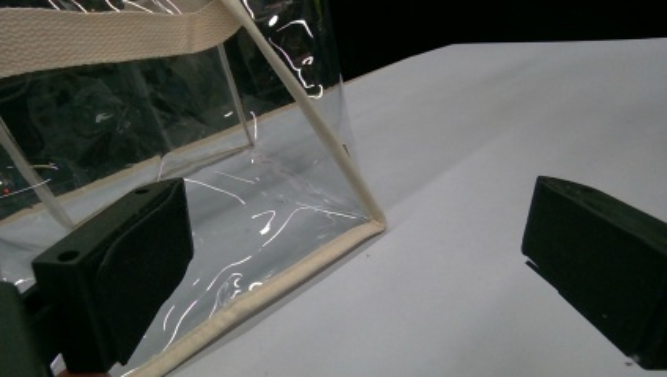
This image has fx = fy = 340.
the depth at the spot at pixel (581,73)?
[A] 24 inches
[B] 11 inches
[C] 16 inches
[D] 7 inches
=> [C]
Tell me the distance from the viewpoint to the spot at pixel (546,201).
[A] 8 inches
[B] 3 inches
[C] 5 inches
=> [B]
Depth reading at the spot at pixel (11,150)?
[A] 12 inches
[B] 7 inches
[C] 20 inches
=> [A]
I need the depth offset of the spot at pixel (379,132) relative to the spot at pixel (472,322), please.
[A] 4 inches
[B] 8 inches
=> [B]
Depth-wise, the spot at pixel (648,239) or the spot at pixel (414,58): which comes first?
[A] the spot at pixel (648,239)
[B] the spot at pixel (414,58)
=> [A]
